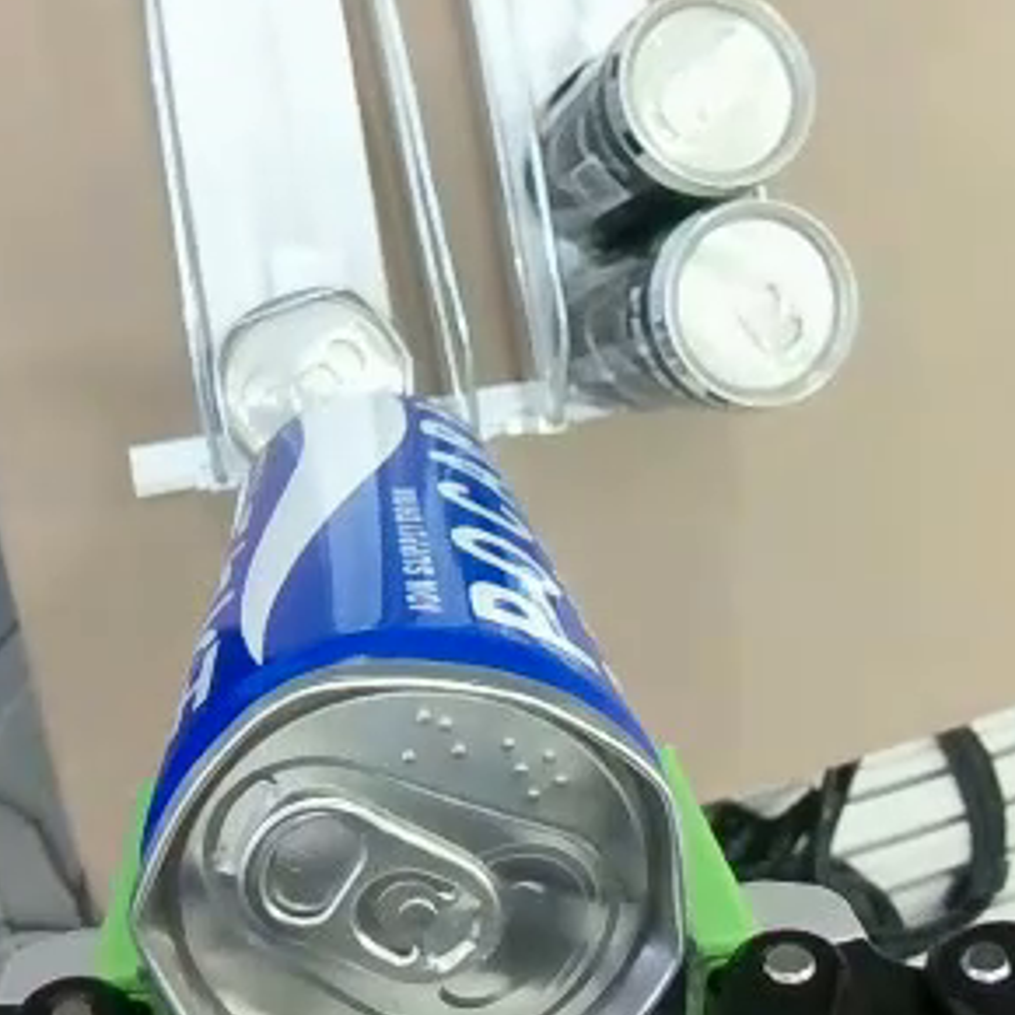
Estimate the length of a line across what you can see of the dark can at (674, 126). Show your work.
Actual size ≈ 5.1 cm
Opposite edges: (627, 28), (711, 202)
Size in pixels = √((711 - 627)² + (202 - 28)²) = 193 px
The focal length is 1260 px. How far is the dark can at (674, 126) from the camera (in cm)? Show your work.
Depth = focal length · actual size / size in pixels = 1260 · 5.1 / 193 = 33.3 cm
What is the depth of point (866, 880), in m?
0.623
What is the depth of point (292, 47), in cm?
44.4
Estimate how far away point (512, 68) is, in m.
0.450
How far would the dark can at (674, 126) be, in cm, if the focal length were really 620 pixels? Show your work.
Depth = focal length · actual size / size in pixels = 620 · 5.1 / 193 = 16.4 cm
